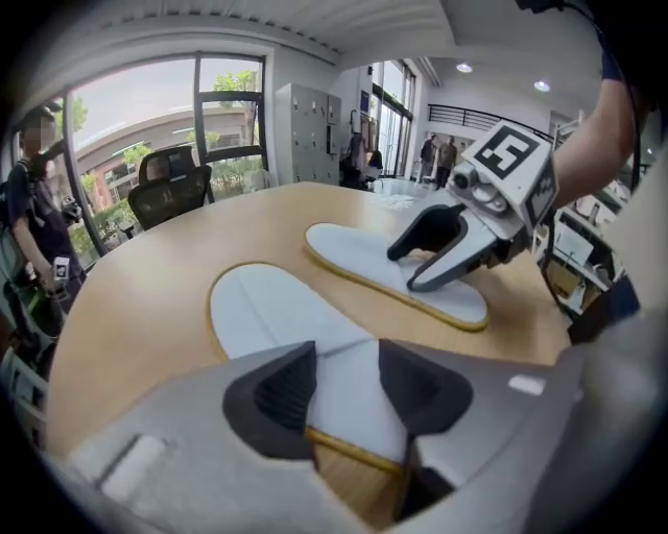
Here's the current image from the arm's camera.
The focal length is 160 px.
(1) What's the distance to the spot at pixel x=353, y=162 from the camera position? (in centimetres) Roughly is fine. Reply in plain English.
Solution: From where the picture was taken, the spot at pixel x=353, y=162 is about 262cm away.
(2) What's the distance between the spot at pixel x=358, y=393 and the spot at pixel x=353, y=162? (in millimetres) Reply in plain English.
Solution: Straight-line distance, the spot at pixel x=358, y=393 to the spot at pixel x=353, y=162: 3218mm.
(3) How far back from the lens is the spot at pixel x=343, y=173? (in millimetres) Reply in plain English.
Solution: In this image, the depth of the spot at pixel x=343, y=173 is roughly 2827mm.
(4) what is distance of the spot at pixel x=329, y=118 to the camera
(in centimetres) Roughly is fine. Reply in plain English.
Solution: The z-distance from the camera to the spot at pixel x=329, y=118 is 169cm.
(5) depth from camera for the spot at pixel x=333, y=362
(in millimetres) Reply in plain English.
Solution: The camera is separated from the spot at pixel x=333, y=362 by 99mm.
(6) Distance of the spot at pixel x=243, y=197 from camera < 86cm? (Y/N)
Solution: Y
